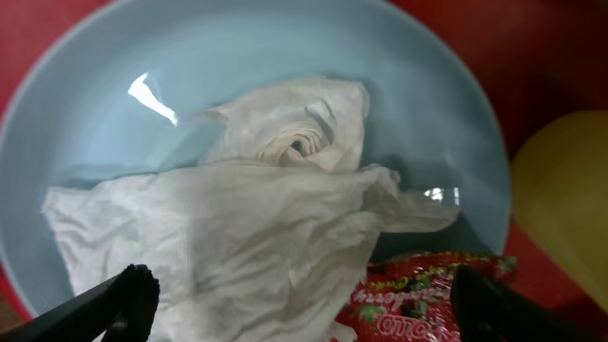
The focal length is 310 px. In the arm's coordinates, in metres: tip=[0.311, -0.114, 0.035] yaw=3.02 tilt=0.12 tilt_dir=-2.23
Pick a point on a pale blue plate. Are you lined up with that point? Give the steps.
Pale blue plate: at (178, 53)
Spot straight below the gripper: (298, 244)
Offset right in the picture ≈ -0.038 m
Offset up in the picture ≈ 0.067 m
Picture right, in the arm's axes = (cos(yaw), sin(yaw)) = (cos(3.02), sin(3.02)) = (-0.993, 0.121)
Picture up, in the arm's axes = (-sin(yaw), cos(yaw)) = (-0.121, -0.993)
Move = offset right · picture right + offset up · picture up = -0.038 · (-0.993, 0.121) + 0.067 · (-0.121, -0.993) = (0.030, -0.071) m
Target = tip + move = (0.311, -0.114) + (0.030, -0.071) = (0.341, -0.185) m
Distance to move = √(0.030² + (-0.071)²) = 0.077 m
Lined up (within 0.02 m)? 0.077 ≥ 0.02, so no
